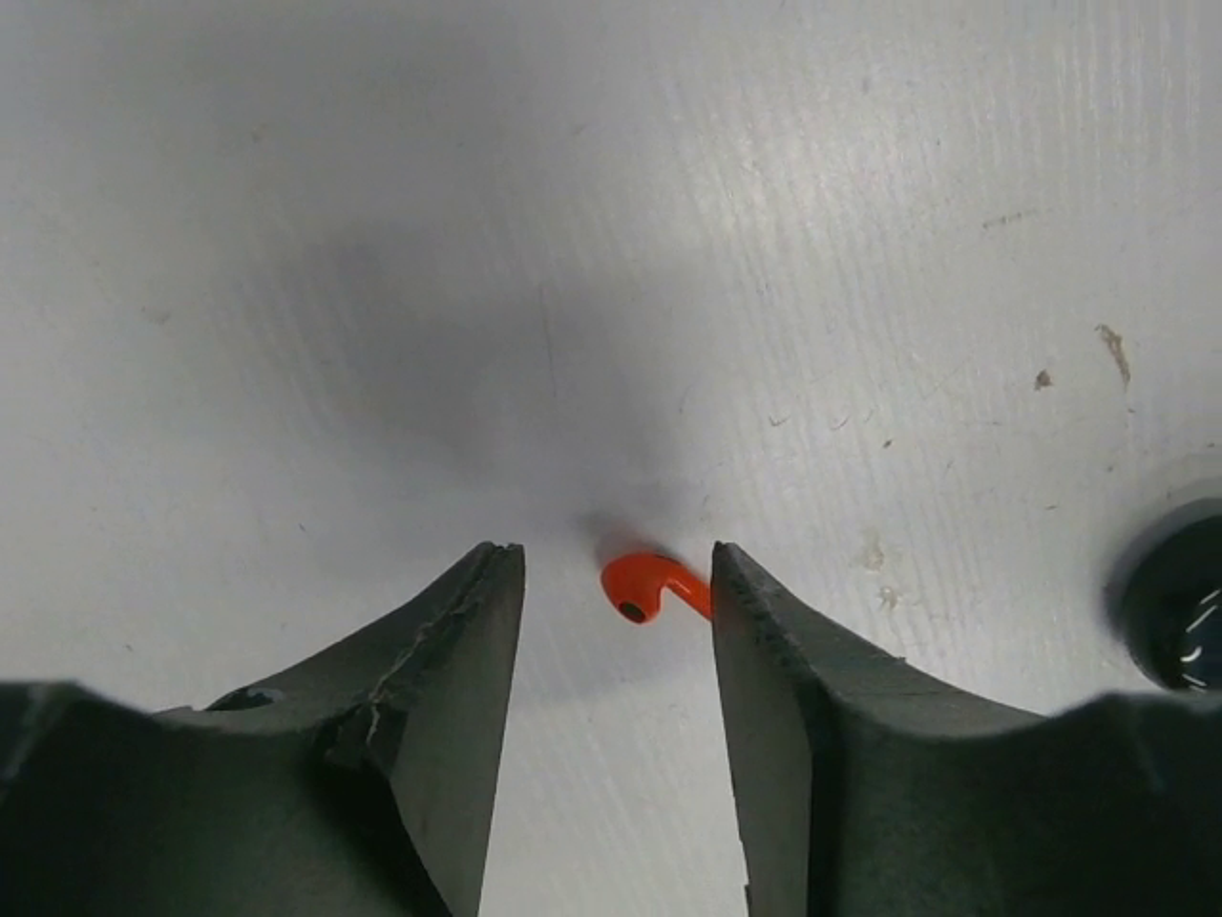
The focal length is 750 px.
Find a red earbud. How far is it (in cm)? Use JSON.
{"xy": [634, 581], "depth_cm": 17.1}
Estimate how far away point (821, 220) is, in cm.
14.7
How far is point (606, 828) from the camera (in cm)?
20.6
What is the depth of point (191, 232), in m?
0.143
